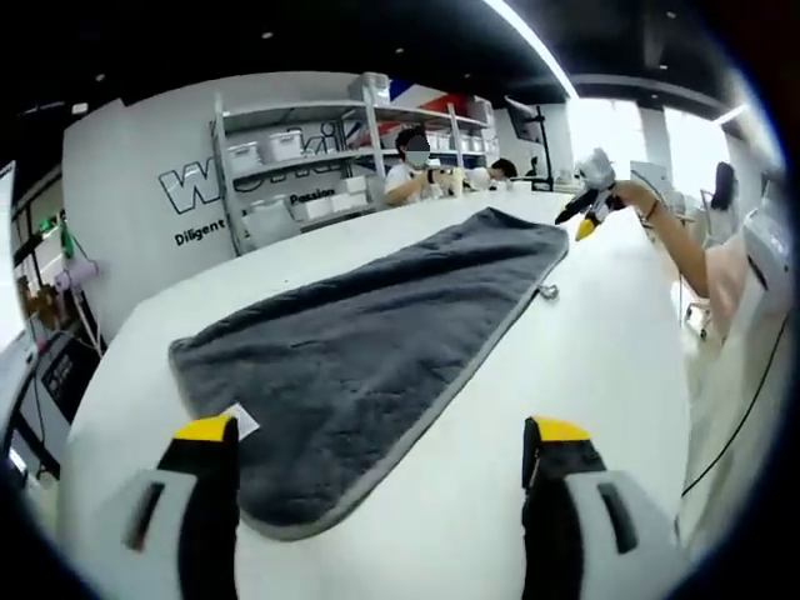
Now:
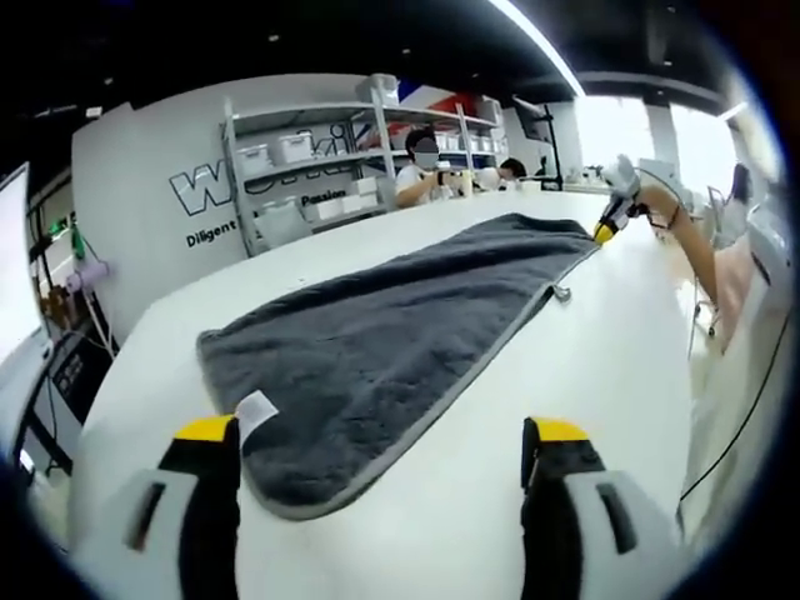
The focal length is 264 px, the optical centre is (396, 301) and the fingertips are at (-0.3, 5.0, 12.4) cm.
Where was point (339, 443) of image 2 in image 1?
[325, 458]
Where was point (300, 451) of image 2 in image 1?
[284, 468]
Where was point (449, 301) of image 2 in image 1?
[432, 305]
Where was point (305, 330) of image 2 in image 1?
[282, 338]
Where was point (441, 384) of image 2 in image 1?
[430, 392]
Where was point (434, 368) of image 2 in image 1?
[421, 376]
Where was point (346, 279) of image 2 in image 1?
[322, 285]
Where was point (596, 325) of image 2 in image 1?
[585, 325]
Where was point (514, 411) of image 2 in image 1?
[507, 416]
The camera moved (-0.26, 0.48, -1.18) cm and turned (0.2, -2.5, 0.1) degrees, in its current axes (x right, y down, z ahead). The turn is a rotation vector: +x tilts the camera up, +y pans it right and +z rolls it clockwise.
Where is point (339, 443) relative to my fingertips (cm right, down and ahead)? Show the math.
In image 1: (325, 458)
Lens distortion: too large to triangulate
Depth by eye ≈ 15.0 cm
Right of the camera ≈ -3.6 cm
Down from the camera ≈ 9.1 cm
From the fingertips = (right, down, depth) - fingertips = (-3.6, 9.1, 15.0) - (-0.3, 5.0, 12.4) = (-3.3, 4.1, 2.6) cm
Between the fingers? no
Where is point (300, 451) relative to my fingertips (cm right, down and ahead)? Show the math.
In image 1: (284, 468)
Lens distortion: too large to triangulate
Depth by eye ≈ 14.5 cm
Right of the camera ≈ -6.3 cm
Down from the camera ≈ 9.9 cm
From the fingertips = (right, down, depth) - fingertips = (-6.3, 9.9, 14.5) - (-0.3, 5.0, 12.4) = (-6.0, 4.9, 2.1) cm
Between the fingers? no
